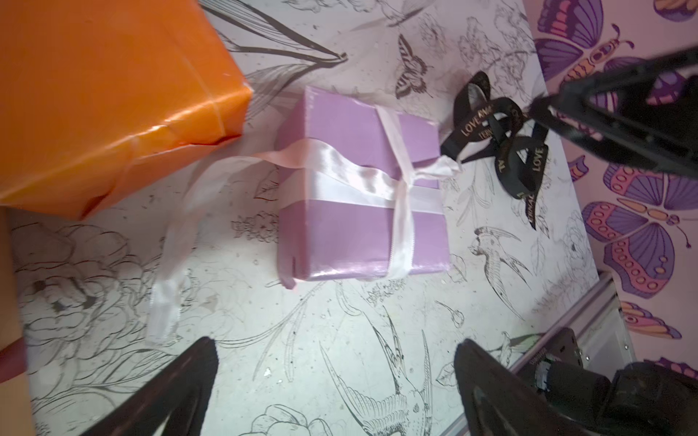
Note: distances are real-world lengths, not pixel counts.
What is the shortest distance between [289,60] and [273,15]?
0.153 feet

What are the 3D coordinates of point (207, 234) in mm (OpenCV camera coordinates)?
(-109, 17, 206)

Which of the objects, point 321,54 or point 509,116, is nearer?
point 321,54

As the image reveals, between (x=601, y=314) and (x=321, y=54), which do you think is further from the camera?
(x=601, y=314)

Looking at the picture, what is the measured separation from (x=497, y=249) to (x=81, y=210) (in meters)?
0.456

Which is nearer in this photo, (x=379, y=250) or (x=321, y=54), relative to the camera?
(x=379, y=250)

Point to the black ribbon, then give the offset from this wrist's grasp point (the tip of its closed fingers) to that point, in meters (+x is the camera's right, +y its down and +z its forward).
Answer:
(502, 140), offset (0.267, -0.162, 0.299)

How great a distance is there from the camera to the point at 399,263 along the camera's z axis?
18.7cm

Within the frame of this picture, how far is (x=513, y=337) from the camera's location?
35.3 centimetres

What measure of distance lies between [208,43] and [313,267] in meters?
0.145

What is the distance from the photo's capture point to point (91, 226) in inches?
6.89

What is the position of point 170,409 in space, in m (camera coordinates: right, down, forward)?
(-0.048, 0.053, 0.070)

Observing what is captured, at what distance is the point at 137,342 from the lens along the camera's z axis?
0.178 metres

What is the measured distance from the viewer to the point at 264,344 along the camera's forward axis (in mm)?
214

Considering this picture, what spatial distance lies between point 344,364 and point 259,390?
8.0cm

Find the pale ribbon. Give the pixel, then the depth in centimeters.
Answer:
[351, 177], 17.9 centimeters

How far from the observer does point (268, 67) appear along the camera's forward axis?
0.810 feet

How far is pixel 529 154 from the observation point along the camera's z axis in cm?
41.2

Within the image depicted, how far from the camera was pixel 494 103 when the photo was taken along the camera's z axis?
378 millimetres
